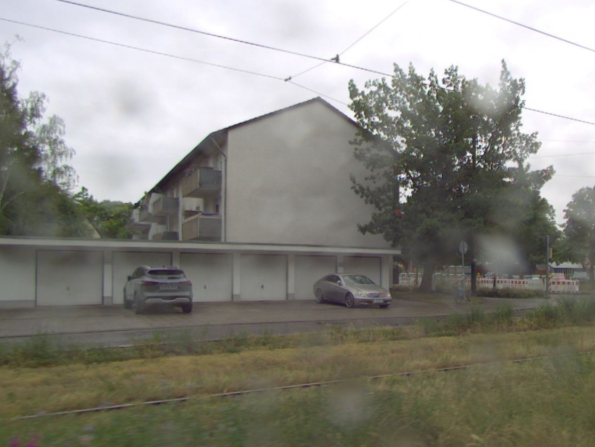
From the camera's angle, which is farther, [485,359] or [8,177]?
[8,177]

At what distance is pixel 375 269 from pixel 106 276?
43.1ft

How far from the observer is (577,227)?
4348 cm

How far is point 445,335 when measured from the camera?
11.5 metres

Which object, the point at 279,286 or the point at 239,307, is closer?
the point at 239,307

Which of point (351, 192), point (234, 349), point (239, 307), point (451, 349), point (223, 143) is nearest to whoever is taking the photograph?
point (451, 349)

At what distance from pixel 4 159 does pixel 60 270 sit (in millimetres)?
16950

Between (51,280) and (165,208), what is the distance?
23391mm

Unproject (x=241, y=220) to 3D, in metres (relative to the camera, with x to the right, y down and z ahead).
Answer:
(-3.17, -0.15, 31.07)

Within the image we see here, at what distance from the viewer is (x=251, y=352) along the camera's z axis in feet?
31.0

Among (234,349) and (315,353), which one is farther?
(234,349)

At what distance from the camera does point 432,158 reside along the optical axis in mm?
28455

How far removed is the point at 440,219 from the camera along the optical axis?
25.9 m

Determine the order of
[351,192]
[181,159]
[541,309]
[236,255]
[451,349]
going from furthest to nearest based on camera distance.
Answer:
[181,159] > [351,192] > [236,255] > [541,309] > [451,349]

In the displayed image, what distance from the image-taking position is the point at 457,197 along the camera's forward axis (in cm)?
2669

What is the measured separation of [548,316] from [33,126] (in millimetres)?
32945

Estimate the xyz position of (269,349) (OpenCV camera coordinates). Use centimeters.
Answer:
(-52, 225, 976)

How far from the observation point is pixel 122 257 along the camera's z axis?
75.5 ft

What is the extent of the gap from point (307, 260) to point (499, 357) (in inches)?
712

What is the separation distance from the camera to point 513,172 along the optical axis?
27.6 meters

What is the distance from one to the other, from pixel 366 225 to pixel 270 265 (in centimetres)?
766

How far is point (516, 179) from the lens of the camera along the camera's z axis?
88.3ft

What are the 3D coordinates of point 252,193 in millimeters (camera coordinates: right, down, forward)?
(-2543, -1656, 31441)
